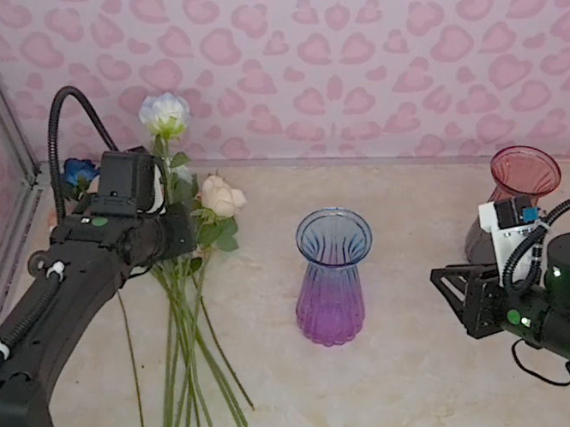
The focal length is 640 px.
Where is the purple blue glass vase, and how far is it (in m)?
(333, 243), 0.895 m
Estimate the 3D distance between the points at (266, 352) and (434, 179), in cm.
47.2
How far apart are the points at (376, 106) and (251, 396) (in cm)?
56.1
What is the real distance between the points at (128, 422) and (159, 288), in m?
0.22
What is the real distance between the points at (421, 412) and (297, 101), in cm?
57.9
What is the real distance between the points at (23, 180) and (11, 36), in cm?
31.9
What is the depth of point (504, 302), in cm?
65.8
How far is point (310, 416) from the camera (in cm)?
91.5
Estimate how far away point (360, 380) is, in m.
0.95
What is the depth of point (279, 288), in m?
1.05
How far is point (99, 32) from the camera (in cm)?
105.1
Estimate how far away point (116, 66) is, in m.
1.10
